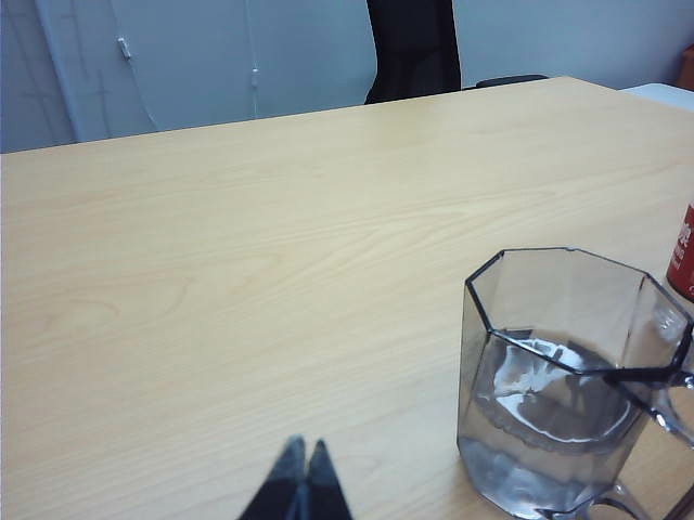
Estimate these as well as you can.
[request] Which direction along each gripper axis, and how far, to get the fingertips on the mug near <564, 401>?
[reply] right by 81 mm, down by 46 mm, forward by 62 mm
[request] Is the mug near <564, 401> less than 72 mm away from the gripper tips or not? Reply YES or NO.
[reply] NO
